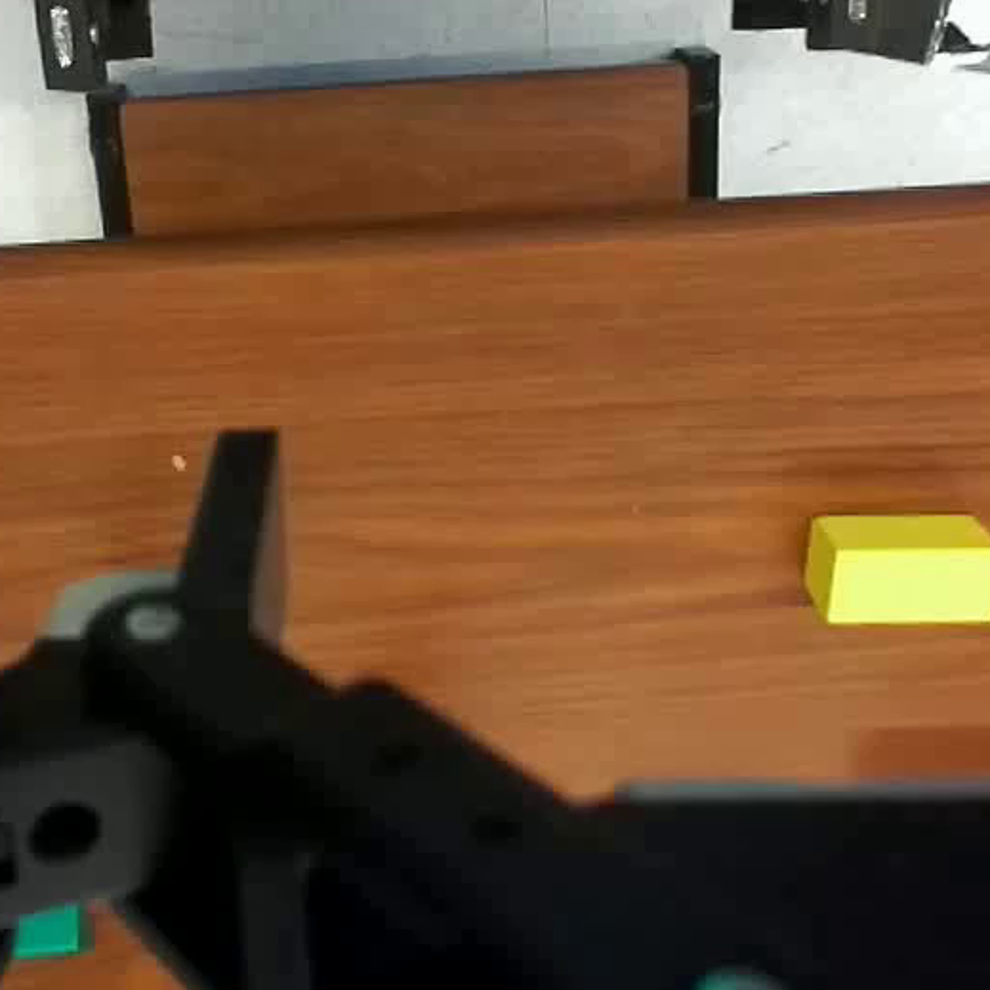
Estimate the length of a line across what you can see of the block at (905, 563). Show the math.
Actual size: about 3.8 cm
Endpoints: (905, 515), (905, 622)
Apparent size = 622 - 515 = 107 px
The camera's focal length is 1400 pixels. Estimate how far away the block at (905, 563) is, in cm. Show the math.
Depth = focal length * actual size / apparent size = 1400 * 3.8 / 107 = 49.7 cm
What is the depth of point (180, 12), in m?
1.22
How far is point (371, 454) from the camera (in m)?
0.51
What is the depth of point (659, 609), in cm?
53.3
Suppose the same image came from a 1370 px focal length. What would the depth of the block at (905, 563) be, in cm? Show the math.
Depth = focal length * actual size / apparent size = 1370 * 3.8 / 107 = 48.7 cm
